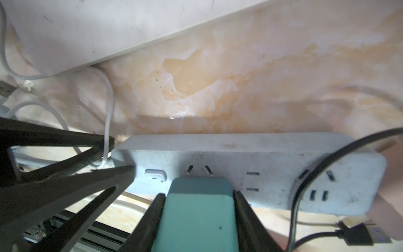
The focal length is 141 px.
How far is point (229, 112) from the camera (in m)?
0.113
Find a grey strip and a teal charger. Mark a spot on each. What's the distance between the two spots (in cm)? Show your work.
Grey strip: at (239, 153), depth ≈ 9.2 cm
Teal charger: at (196, 214), depth ≈ 7.6 cm
Offset across the image ≈ 3.9 cm
Depth offset = 9.2 - 7.6 = 1.6 cm
Total distance = √(offset across the image² + depth offset²) = √(3.9² + 1.6²) = 4.2 cm
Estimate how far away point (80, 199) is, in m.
0.081
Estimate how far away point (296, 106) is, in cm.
10.2
